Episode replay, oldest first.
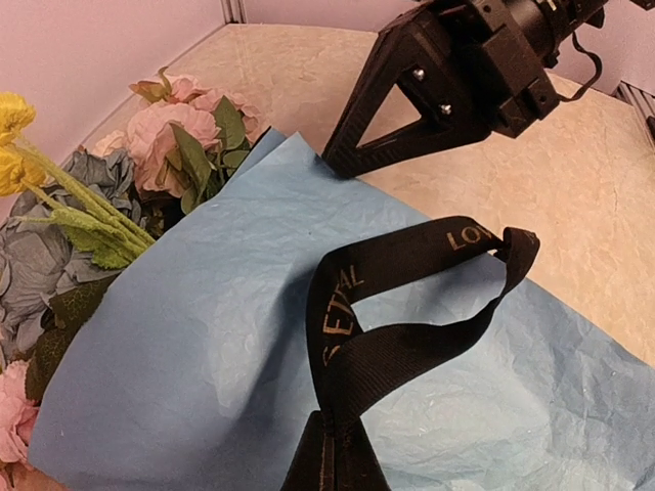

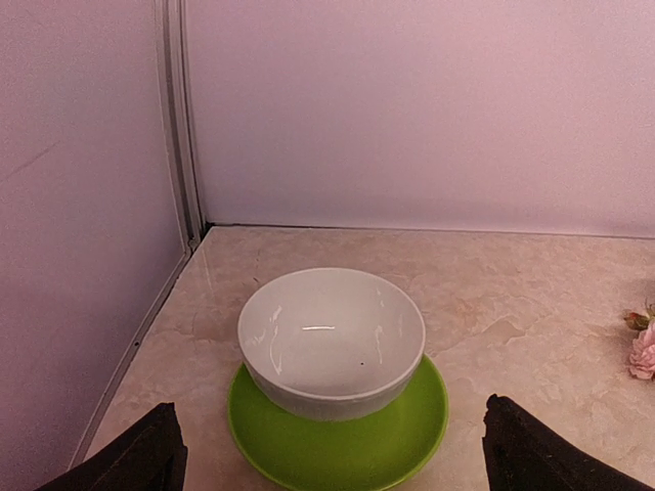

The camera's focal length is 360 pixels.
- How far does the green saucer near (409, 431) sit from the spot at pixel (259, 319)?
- 127 mm
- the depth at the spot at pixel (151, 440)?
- 77 mm
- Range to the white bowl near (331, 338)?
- 260 mm
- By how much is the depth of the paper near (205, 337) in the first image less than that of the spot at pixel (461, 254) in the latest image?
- 292 mm
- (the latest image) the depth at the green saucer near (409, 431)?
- 215 mm
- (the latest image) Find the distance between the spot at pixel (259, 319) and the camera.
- 239 mm
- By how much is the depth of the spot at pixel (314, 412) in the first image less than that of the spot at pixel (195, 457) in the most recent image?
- 113 mm
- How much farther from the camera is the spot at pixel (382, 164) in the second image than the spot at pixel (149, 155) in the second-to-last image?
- 243 mm
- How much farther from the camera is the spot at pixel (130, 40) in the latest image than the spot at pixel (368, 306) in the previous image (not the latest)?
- 163 mm
